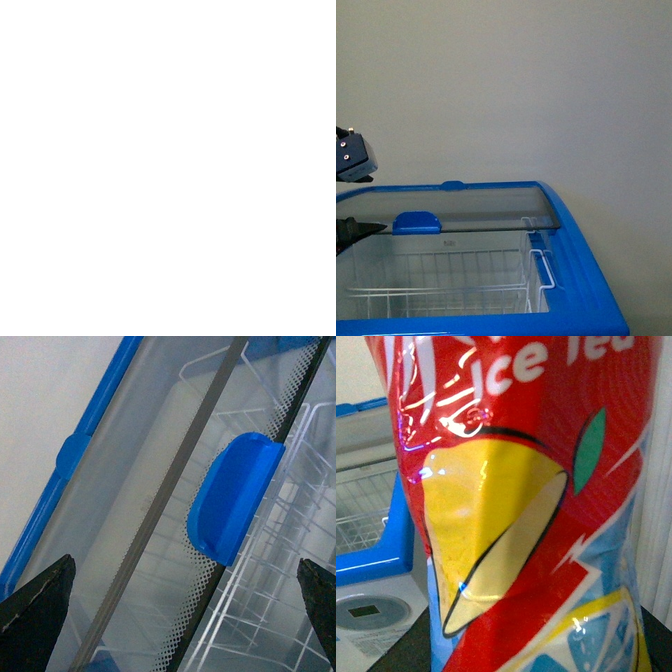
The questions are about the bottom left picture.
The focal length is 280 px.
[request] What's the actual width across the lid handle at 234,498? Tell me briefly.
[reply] Looks like 4 cm.
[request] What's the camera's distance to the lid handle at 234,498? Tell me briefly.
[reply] 17 cm, roughly.
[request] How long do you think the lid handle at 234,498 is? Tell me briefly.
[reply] Somewhere around 8 cm.
